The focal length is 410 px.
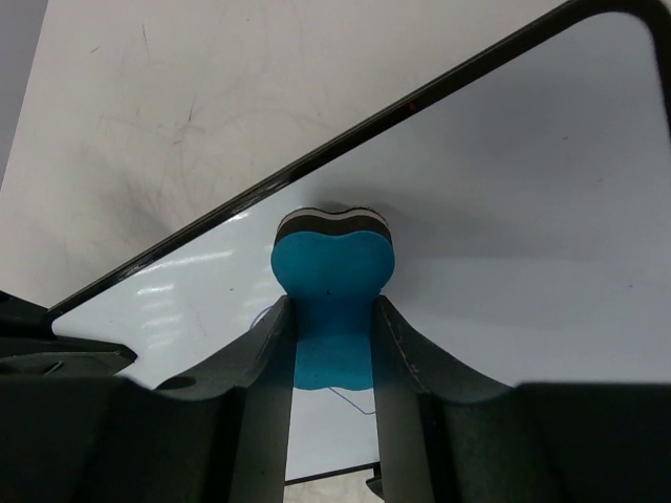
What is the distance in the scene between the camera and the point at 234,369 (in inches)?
3.21

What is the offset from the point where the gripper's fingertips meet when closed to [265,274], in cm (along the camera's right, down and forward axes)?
(-3.2, -1.0, 4.4)

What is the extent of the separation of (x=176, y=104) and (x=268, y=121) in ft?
0.351

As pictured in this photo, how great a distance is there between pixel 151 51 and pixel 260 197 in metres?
0.336

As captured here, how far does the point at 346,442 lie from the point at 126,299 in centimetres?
16.7

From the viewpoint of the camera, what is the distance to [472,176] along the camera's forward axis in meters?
0.148

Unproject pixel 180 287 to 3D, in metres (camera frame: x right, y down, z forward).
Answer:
(-0.078, 0.015, 0.204)

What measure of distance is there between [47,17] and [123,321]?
1.513 ft

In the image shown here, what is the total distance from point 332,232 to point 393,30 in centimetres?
24.6

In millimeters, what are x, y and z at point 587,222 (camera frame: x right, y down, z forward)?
(96, -13, 155)

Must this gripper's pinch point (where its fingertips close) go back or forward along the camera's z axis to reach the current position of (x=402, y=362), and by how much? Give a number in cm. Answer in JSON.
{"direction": "back", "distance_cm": 6.3}

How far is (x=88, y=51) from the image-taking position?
444 mm

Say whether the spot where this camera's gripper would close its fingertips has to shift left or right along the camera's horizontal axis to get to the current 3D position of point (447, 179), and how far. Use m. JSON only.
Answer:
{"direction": "right", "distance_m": 0.042}

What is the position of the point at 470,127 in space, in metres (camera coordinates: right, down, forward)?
(0.044, -0.043, 0.135)

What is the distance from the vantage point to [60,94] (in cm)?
46.6

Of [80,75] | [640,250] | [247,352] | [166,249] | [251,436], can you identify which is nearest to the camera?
[251,436]

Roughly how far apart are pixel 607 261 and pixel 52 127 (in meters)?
0.559

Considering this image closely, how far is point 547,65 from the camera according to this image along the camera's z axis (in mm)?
120

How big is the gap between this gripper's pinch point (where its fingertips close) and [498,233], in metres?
0.073

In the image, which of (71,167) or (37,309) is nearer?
(37,309)

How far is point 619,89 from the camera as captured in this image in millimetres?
123

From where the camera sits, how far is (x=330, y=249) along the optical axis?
128 mm

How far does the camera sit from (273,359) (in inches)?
3.45

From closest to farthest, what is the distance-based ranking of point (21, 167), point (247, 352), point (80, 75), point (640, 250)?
1. point (247, 352)
2. point (640, 250)
3. point (80, 75)
4. point (21, 167)

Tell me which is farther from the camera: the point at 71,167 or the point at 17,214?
the point at 17,214

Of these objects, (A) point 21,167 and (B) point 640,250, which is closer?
(B) point 640,250

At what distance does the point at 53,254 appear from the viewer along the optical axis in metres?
0.471
